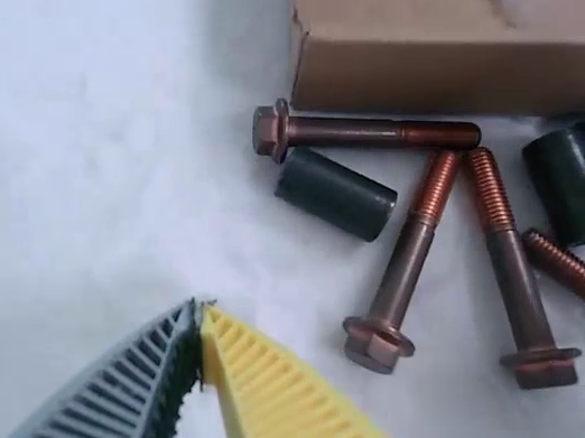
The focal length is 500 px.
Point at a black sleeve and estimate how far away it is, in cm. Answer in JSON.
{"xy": [335, 194], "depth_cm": 15.3}
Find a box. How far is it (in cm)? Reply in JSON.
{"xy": [428, 58], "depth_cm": 14.8}
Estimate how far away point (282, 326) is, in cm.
15.6
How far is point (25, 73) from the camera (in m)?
0.185
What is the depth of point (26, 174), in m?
0.172
